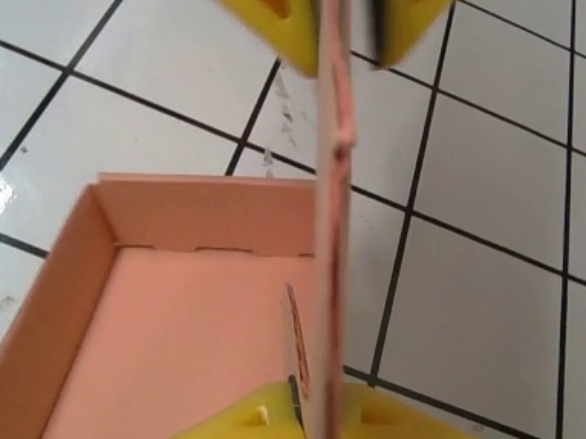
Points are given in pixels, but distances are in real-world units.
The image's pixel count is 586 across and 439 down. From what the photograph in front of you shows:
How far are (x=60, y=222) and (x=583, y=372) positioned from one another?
27.7 centimetres

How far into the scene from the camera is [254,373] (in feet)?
0.744

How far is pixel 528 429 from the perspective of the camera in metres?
0.295

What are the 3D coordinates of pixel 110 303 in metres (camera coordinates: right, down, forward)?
(-0.074, 0.034, 0.247)

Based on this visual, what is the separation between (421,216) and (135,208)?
0.165 m

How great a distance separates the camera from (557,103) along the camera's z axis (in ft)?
1.370

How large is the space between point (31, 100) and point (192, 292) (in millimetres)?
140

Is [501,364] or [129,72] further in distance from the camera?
[129,72]

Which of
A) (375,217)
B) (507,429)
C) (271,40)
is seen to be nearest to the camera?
(271,40)

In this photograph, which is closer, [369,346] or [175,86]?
[369,346]

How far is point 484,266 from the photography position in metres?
0.334

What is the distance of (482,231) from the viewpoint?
0.345 meters

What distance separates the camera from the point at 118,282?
9.99 inches

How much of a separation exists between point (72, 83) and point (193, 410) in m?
0.190

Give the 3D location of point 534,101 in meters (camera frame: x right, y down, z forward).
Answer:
(0.167, -0.081, 0.411)

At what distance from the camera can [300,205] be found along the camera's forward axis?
238 millimetres

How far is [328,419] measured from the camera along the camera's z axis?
61 millimetres

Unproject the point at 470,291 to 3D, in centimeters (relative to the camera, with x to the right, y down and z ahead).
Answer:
(9.5, 3.9, 32.4)

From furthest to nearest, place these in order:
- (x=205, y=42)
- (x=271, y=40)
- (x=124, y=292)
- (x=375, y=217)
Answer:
(x=205, y=42), (x=375, y=217), (x=124, y=292), (x=271, y=40)

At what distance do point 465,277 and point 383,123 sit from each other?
4.12 inches

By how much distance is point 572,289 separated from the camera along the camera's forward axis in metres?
0.343

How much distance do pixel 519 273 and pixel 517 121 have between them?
0.114 meters

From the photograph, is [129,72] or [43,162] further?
[129,72]
